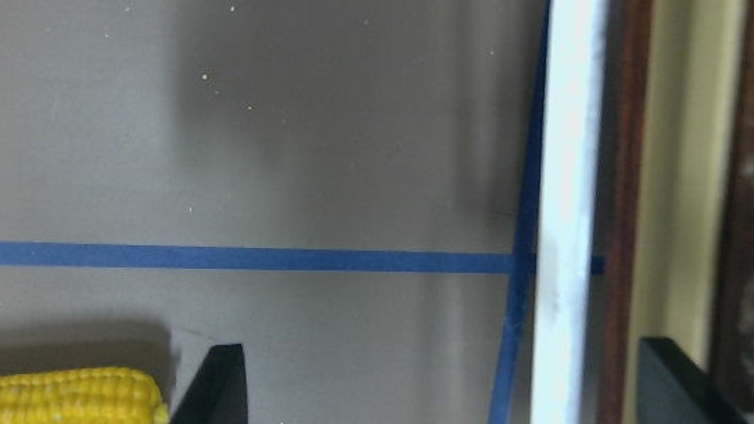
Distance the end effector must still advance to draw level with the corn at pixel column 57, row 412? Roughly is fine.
approx. 7 cm

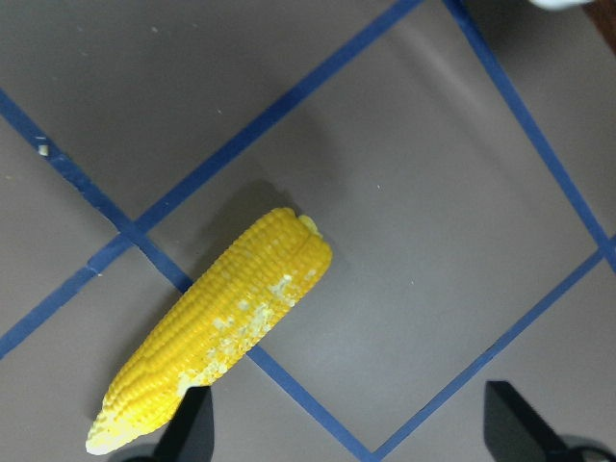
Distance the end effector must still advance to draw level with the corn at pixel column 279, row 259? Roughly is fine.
approx. 9 cm

